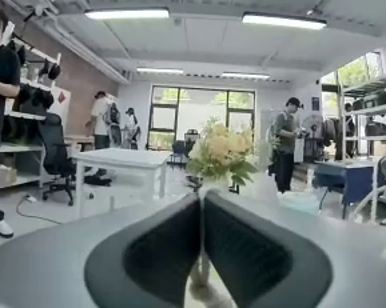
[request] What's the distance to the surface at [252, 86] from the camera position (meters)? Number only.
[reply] 4.905
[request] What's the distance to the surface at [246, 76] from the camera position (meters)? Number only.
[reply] 4.746
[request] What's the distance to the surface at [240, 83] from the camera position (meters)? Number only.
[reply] 4.881
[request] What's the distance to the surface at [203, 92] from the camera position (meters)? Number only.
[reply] 4.956
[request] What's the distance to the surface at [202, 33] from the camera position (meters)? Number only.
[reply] 3.430
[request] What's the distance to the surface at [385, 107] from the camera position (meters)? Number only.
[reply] 2.156
